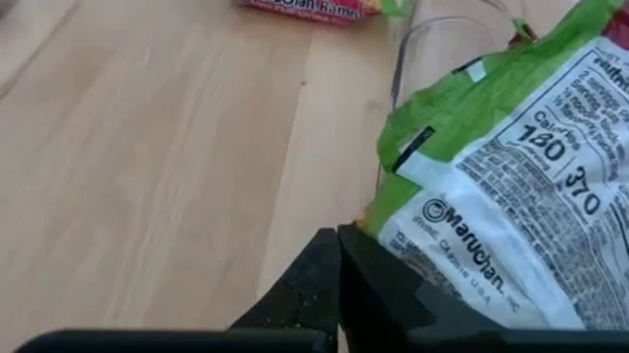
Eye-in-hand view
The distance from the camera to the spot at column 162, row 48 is 0.282 meters.
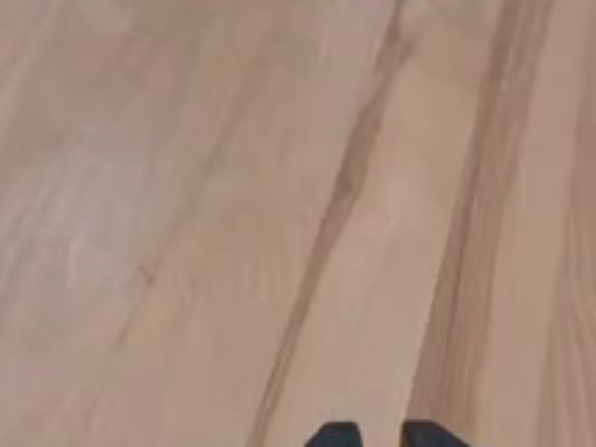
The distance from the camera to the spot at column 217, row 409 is 0.271 meters.
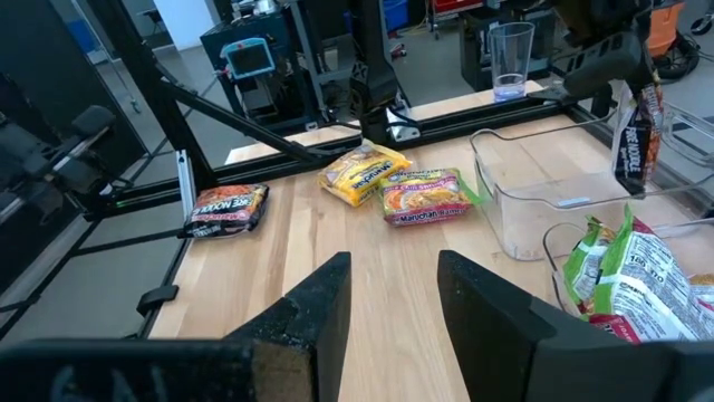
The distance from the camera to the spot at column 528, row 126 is 0.680 meters.
